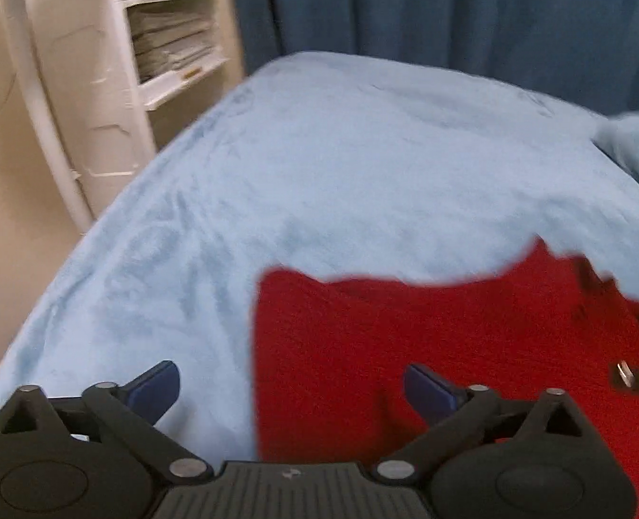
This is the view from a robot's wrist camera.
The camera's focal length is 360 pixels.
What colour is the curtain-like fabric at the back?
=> It is dark blue.
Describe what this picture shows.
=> A black gripper is held over a bed with a light blue plush cover and a red piece of fabric on it, with an open white cabinet and dark blue drapery behind.
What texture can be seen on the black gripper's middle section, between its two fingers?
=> Fine parallel ridges
At what distance from the camera does the light-blue fleece bed @ (328, 162) appear? (Unit: centimeters)
=> 42.1 centimeters
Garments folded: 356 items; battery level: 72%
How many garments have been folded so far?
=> 356 items have been folded so far.
